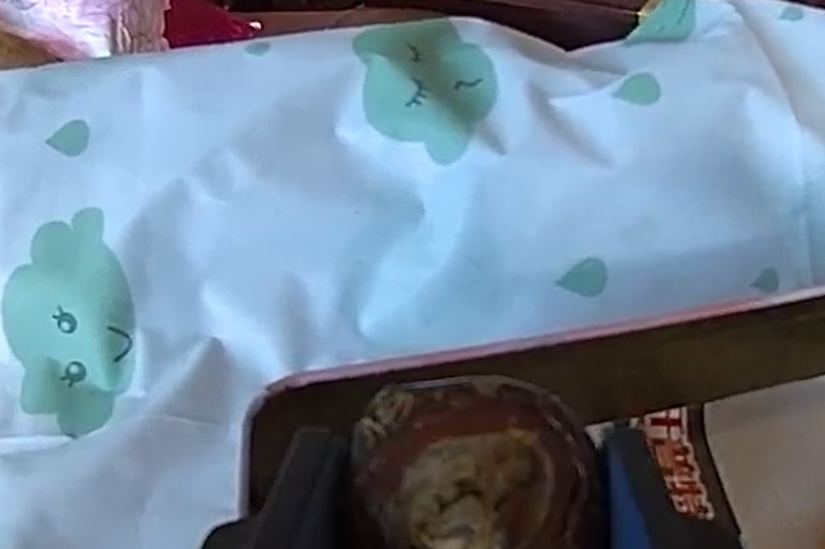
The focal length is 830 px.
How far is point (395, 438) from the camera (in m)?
0.108
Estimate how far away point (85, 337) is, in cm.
21.6
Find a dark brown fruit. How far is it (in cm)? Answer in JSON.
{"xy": [474, 511], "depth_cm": 10.0}
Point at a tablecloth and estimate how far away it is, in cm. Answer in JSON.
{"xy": [223, 268], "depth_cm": 22.3}
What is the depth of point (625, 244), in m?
0.227
